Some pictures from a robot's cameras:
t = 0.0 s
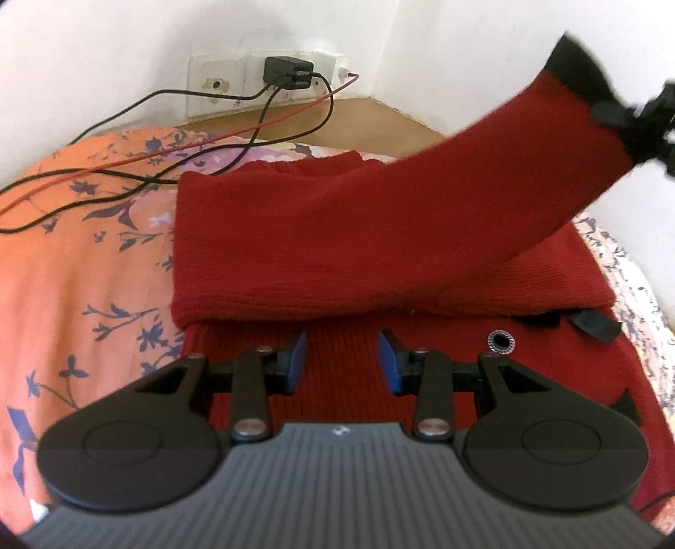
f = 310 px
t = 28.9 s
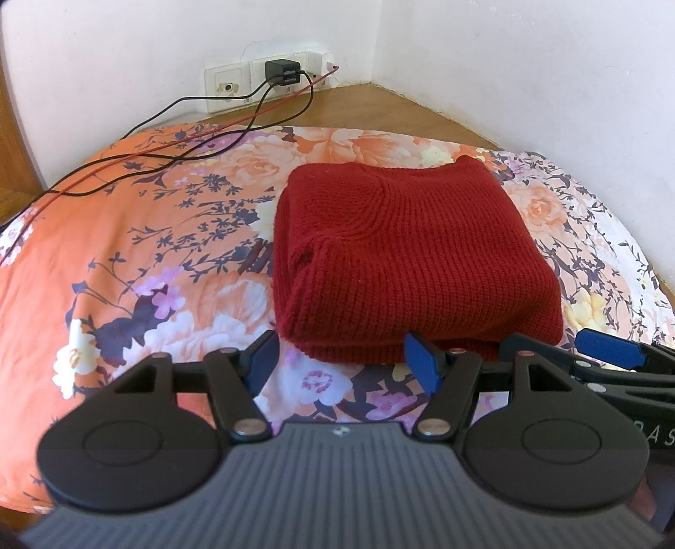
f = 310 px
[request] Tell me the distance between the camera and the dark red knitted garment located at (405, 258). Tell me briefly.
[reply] 192 mm from the camera.
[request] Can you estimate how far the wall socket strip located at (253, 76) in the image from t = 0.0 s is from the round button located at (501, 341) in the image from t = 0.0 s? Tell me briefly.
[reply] Looks like 459 mm.
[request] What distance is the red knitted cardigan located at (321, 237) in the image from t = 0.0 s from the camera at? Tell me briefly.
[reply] Close to 197 mm.
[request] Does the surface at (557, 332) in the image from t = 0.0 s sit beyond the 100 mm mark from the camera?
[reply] yes
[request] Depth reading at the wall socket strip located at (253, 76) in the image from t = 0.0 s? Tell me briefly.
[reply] I'd say 395 mm.
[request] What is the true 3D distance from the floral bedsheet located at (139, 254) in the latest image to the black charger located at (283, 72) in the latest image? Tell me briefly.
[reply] About 394 mm, straight-line.
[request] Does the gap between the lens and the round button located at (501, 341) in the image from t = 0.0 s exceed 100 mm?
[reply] yes
